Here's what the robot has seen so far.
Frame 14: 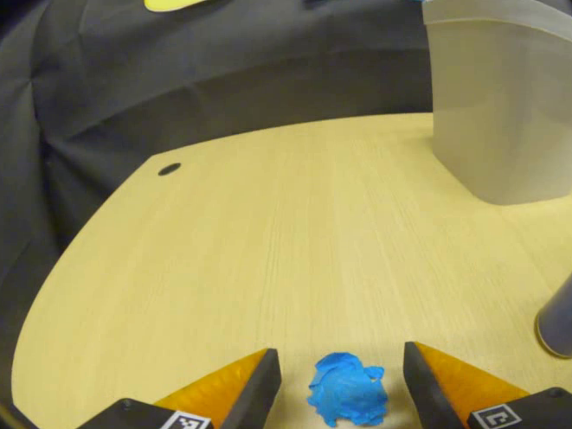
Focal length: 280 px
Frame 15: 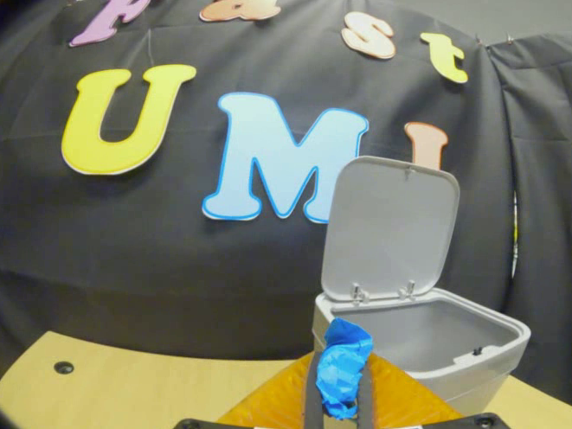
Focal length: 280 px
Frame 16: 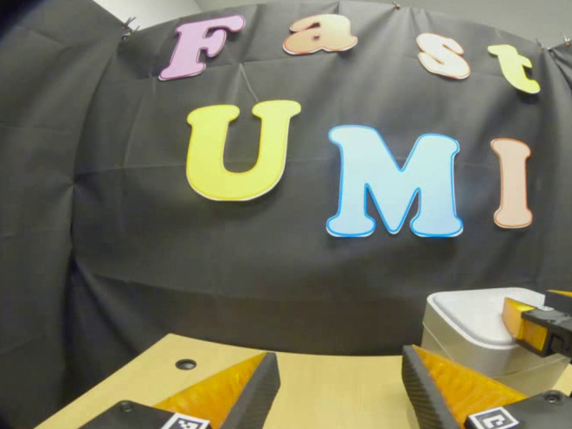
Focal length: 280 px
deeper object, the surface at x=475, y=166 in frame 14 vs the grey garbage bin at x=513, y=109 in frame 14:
surface at x=475, y=166 in frame 14
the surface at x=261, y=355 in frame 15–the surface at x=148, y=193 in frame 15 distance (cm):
53.5
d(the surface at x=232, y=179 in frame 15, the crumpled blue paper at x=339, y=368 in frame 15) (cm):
55.8
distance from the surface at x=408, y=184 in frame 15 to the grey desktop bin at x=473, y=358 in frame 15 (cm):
25.7
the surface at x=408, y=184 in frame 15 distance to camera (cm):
34.1
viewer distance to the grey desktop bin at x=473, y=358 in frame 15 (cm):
17.1
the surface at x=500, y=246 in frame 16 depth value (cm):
67.4
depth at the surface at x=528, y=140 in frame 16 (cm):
67.8
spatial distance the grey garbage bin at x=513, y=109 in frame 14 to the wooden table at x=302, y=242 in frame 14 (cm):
28.1
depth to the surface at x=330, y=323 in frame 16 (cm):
72.4
